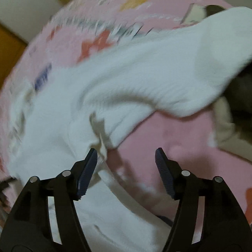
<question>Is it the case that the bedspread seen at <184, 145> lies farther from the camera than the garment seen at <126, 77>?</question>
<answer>No</answer>
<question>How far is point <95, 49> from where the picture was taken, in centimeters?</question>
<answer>26.2</answer>
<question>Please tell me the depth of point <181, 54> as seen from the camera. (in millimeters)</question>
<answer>167</answer>
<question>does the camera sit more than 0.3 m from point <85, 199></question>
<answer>No</answer>
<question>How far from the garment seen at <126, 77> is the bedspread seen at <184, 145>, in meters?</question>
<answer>0.144</answer>
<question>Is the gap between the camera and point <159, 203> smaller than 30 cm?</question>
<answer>Yes</answer>
